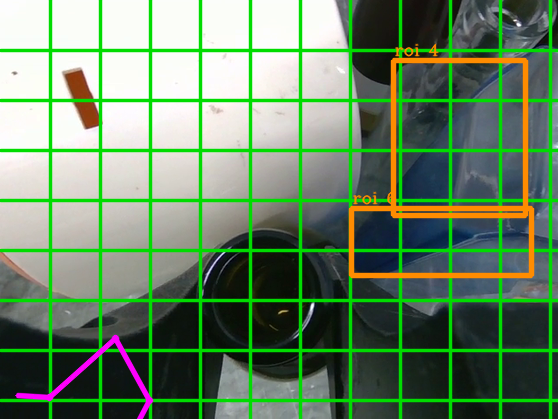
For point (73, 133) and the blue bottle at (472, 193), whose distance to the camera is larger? point (73, 133)
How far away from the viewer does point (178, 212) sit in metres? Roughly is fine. 0.17
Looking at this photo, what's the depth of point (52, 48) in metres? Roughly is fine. 0.14
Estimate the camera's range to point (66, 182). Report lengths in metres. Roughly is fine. 0.15
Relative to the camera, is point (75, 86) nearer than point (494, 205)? No
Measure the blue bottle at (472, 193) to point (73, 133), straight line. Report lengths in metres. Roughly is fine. 0.15
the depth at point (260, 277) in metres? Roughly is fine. 0.12
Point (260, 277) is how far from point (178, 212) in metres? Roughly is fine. 0.07
